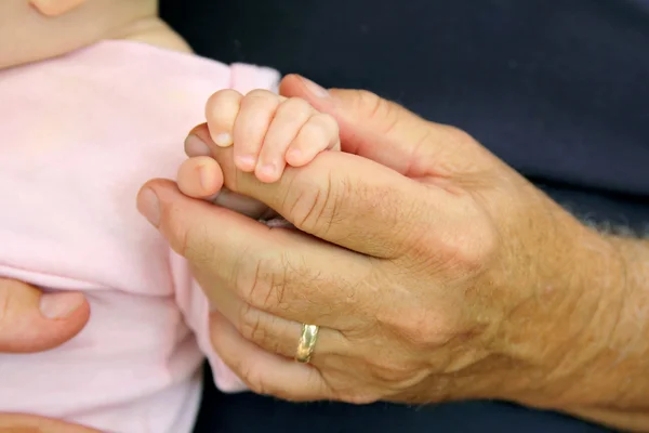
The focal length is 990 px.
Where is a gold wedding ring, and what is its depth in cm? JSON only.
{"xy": [307, 342], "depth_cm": 38.5}
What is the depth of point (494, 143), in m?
0.47
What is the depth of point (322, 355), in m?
0.39
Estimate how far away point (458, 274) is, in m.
0.38
